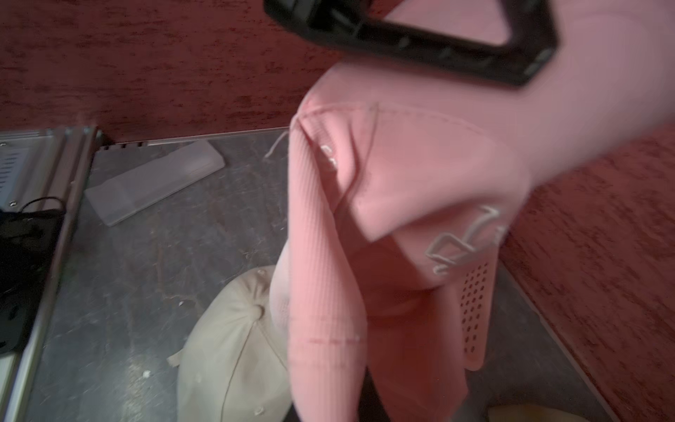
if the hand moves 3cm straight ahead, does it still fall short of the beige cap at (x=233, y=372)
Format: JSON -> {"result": true}
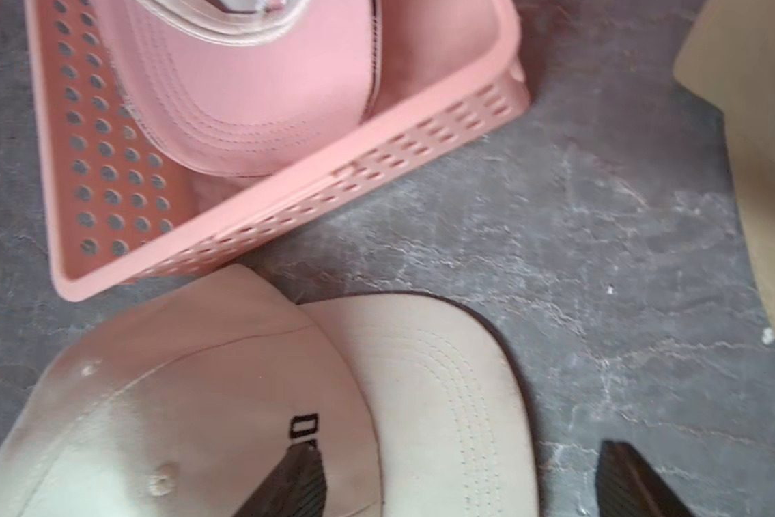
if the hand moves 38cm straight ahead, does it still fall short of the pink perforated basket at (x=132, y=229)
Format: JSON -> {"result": false}
